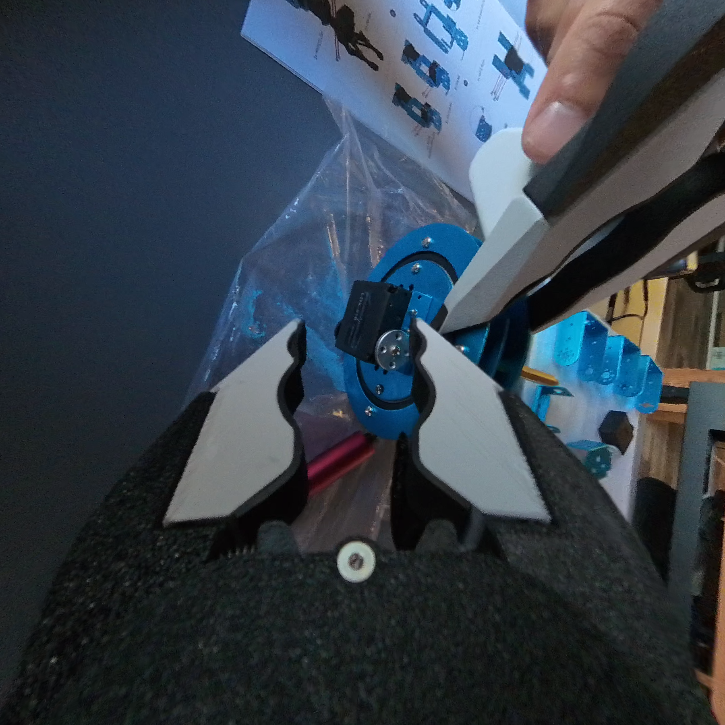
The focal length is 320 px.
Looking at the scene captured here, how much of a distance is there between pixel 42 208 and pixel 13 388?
0.084m

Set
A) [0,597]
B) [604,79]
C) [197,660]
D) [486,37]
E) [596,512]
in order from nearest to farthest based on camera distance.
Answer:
[197,660]
[596,512]
[604,79]
[0,597]
[486,37]

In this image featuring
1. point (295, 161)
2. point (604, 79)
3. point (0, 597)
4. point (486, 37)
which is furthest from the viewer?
point (486, 37)

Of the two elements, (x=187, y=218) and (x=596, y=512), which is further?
(x=187, y=218)

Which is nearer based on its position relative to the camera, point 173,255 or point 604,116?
point 604,116

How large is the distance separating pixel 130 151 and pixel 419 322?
0.577 ft

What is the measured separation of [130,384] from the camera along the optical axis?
167mm

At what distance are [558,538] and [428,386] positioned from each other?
0.048 metres

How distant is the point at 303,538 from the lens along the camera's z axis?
8.55 inches

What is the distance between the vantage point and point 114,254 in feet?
0.533

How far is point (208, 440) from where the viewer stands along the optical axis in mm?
77

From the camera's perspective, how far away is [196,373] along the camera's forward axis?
7.20 inches

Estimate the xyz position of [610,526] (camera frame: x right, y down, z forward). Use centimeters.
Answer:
(4.6, 3.0, 6.1)

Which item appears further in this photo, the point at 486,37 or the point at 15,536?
the point at 486,37

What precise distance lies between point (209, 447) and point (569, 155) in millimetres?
119

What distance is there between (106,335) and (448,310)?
0.167 meters

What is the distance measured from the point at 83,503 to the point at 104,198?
0.495 feet

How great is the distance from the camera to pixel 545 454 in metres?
0.075

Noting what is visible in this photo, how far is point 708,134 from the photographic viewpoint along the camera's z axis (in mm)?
80

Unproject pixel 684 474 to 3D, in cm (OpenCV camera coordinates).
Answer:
(90.8, 31.4, 93.4)

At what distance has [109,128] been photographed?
161 millimetres

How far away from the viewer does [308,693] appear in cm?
4.0

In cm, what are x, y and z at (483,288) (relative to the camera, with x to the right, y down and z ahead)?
(4.4, -2.7, 11.8)
